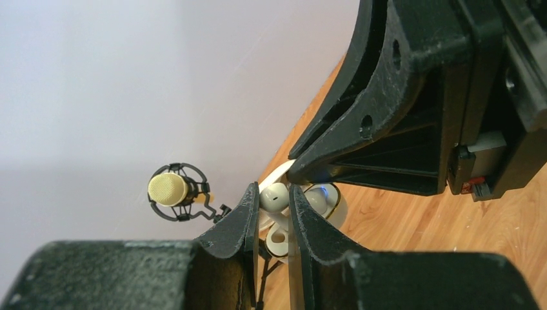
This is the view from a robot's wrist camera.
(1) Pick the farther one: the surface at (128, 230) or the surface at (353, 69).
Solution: the surface at (128, 230)
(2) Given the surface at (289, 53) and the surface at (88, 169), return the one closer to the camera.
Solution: the surface at (88, 169)
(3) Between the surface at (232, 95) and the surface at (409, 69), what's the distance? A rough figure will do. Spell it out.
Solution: sixty-five centimetres
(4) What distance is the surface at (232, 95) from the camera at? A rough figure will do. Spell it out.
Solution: sixty-eight centimetres
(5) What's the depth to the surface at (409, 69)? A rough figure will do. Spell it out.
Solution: six centimetres
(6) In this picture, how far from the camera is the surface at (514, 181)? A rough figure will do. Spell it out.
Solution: ten centimetres
